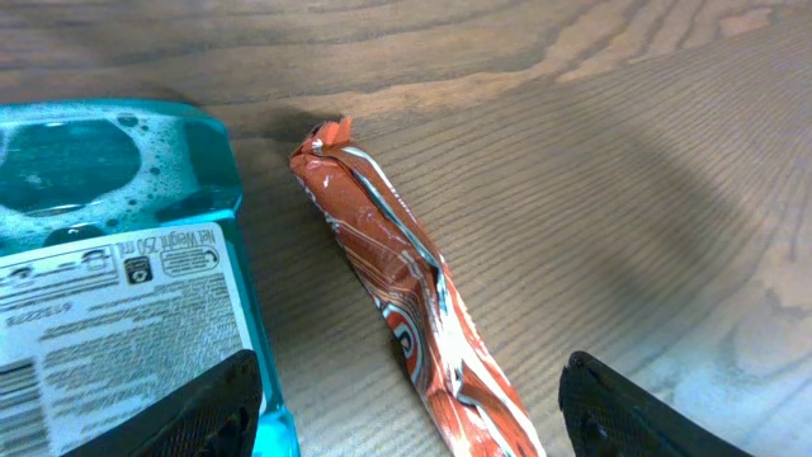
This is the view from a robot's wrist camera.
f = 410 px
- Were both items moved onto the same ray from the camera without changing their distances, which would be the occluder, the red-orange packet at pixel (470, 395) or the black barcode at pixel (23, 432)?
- the black barcode
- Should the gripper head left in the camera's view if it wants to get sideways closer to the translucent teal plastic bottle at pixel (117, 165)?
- yes
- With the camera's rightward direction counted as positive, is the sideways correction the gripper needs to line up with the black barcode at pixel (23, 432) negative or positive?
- negative
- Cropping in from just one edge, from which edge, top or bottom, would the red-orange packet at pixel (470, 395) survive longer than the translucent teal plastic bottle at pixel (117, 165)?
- top
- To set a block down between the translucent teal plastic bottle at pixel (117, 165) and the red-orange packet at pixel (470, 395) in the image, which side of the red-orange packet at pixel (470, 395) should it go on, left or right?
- left
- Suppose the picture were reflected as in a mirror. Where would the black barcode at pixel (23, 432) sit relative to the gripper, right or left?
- right
